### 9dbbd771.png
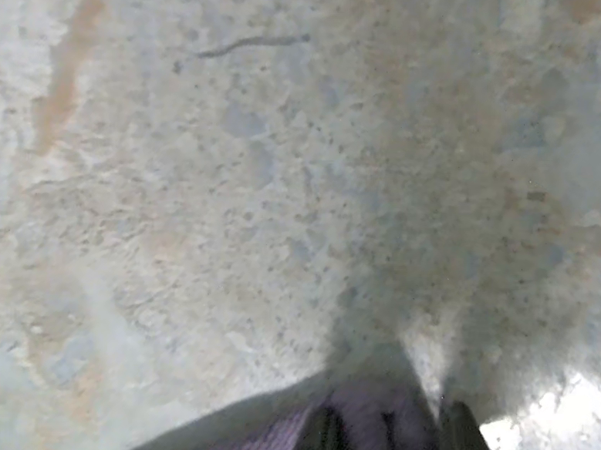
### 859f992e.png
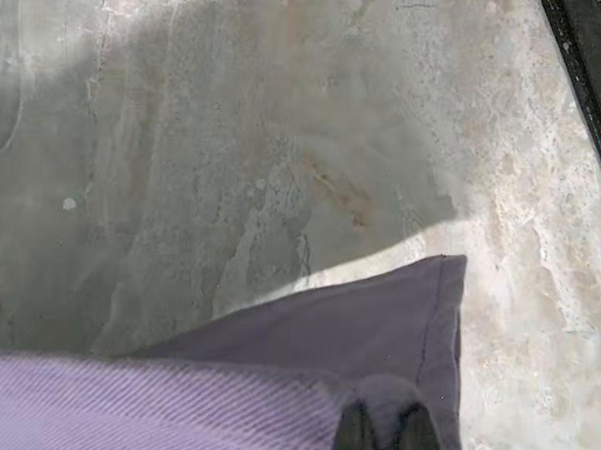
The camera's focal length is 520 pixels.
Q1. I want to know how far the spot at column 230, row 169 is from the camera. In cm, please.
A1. 32.3 cm

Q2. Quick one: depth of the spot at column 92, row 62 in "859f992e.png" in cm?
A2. 33.8 cm

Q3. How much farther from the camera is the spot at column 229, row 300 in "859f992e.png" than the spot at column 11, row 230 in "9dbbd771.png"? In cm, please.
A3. 22.0 cm

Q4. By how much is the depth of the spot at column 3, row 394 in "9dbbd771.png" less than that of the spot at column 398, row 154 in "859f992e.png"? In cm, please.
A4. 18.1 cm

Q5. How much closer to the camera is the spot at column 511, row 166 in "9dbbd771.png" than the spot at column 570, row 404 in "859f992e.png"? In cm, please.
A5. 20.8 cm

